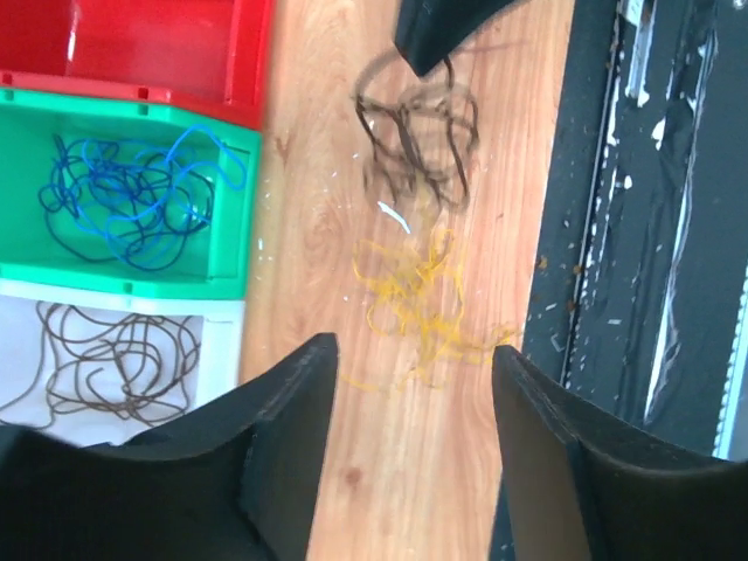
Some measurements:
Please tell me the depth of the red bin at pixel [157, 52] as seen from the camera. Reply in plain English.
It's about 38.6 cm away.
Which way is the red bin from the gripper, left or right? Reply in plain English.
That's left.
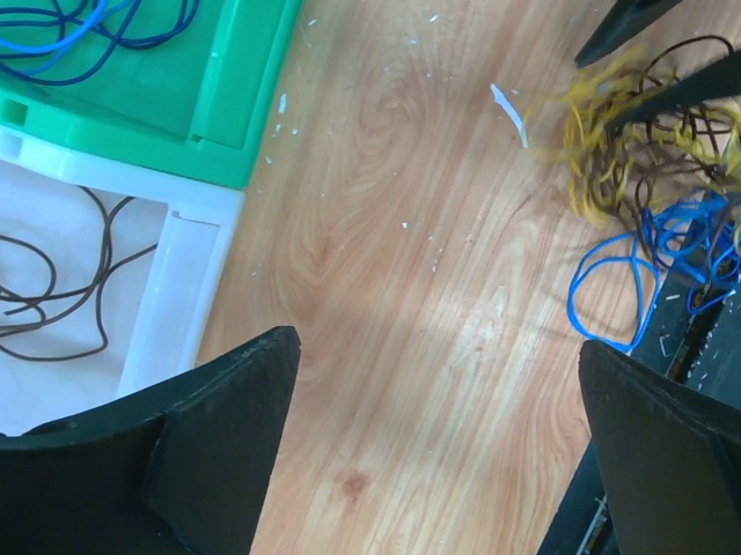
Please tell me the depth of the white scrap at pixel [497, 91] as seen from the camera. Reply in plain English.
It's about 23.8 cm away.
Which way is the white scrap at pixel [497, 91] from the gripper, left or right? Reply in plain English.
That's right.
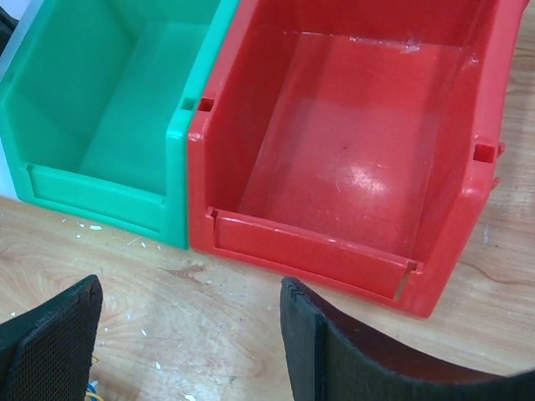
Please tell me the depth of the red bin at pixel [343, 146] as seen from the camera. Reply in plain English.
It's about 25.0 cm away.
Which way is the red bin from the gripper, left or right? Reply in plain English.
That's right.
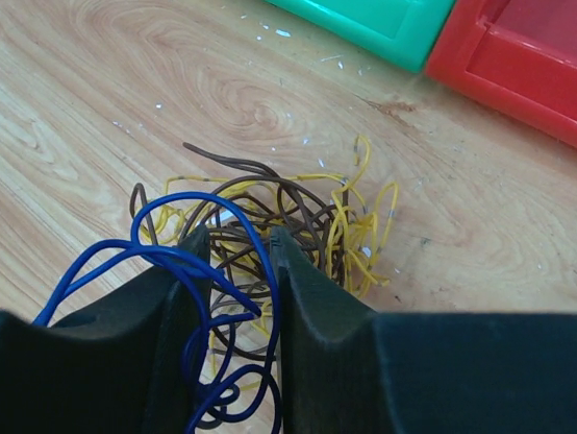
Please tell me the depth of the red bin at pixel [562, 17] as seen from the camera. Reply in plain English.
It's about 21.3 cm away.
Which way is the red bin from the gripper, left or right? Reply in plain English.
That's right.
